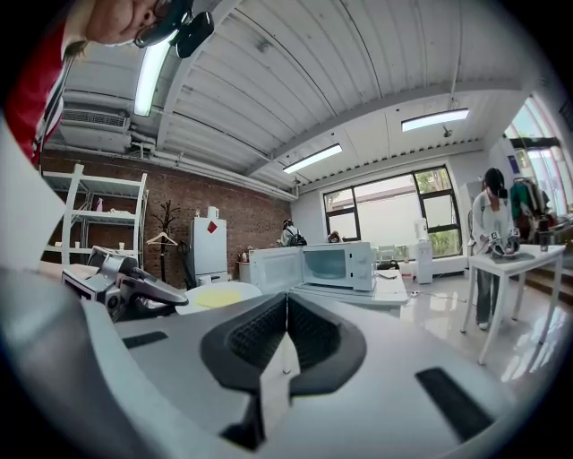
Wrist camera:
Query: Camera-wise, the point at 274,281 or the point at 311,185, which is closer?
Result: The point at 274,281.
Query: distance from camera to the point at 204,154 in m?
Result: 2.05 m.
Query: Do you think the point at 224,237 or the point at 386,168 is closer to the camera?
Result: The point at 224,237.
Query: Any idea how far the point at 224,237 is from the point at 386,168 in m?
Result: 3.47 m.
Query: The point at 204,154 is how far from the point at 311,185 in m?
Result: 2.65 m.
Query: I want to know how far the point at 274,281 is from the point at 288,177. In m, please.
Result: 2.99 m.
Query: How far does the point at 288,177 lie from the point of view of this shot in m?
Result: 3.21 m.
